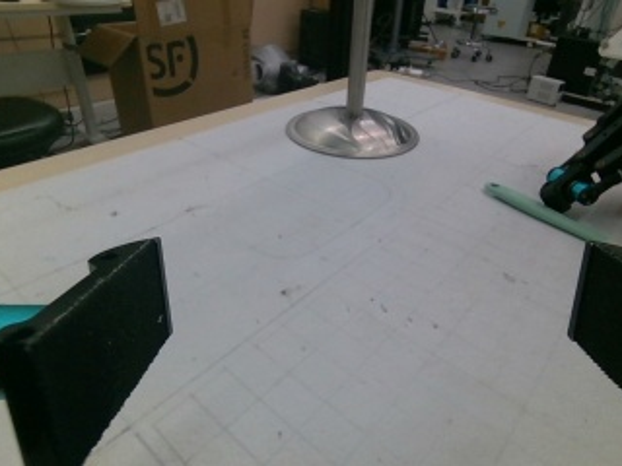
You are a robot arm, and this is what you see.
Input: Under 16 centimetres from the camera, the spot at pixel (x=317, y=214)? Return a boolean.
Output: False
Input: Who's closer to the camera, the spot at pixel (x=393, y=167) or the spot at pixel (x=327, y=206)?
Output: The spot at pixel (x=327, y=206)
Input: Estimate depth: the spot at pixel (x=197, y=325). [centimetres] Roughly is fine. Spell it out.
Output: Twenty-three centimetres
